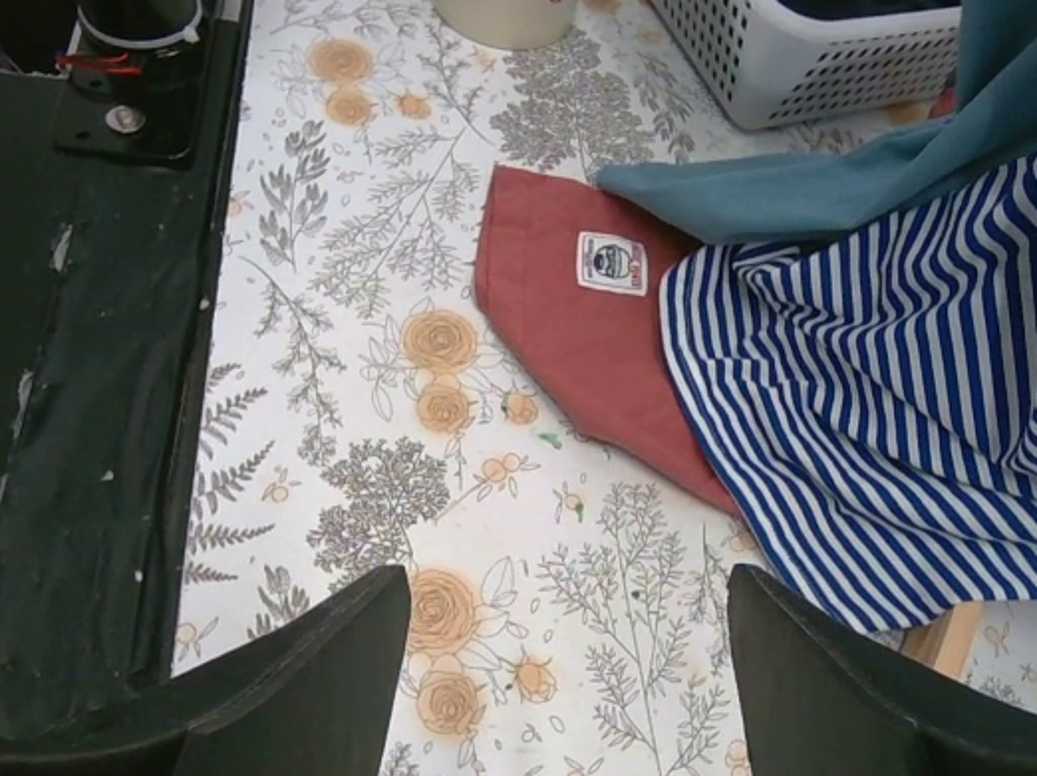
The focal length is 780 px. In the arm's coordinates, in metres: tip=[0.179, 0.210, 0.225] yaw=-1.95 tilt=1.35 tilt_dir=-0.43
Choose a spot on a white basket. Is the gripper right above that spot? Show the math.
White basket: pixel (777, 68)
Where the gripper would land: (465, 748)
Error right in the image ≈ 0.151 m
Error up in the image ≈ 0.379 m
Image right, in the arm's axes = (cos(yaw), sin(yaw)) = (cos(-1.95), sin(-1.95)) = (-0.370, -0.929)
Image up, in the arm's axes = (-sin(yaw), cos(yaw)) = (0.929, -0.370)
Move = error right * image right + error up * image up = 0.151 * (-0.370, -0.929) + 0.379 * (0.929, -0.370) = (0.296, -0.281) m
Target = tip + move = (0.179, 0.210) + (0.296, -0.281) = (0.475, -0.071) m
Length of the move = sqrt(0.296^2 + (-0.281)^2) = 0.408 m
Lined up (within 0.02 m)? 0.408 >= 0.02, so no
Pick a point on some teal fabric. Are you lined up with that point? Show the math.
Teal fabric: pixel (763, 197)
Where the gripper would land: (465, 748)
Error right in the image ≈ 0.128 m
Error up in the image ≈ 0.264 m
Image right, in the arm's axes = (cos(yaw), sin(yaw)) = (cos(-1.95), sin(-1.95)) = (-0.370, -0.929)
Image up, in the arm's axes = (-sin(yaw), cos(yaw)) = (0.929, -0.370)
Move = error right * image right + error up * image up = 0.128 * (-0.370, -0.929) + 0.264 * (0.929, -0.370) = (0.198, -0.217) m
Target = tip + move = (0.179, 0.210) + (0.198, -0.217) = (0.377, -0.007) m
Length of the move = sqrt(0.198^2 + (-0.217)^2) = 0.294 m
Lined up (within 0.02 m)? 0.294 >= 0.02, so no
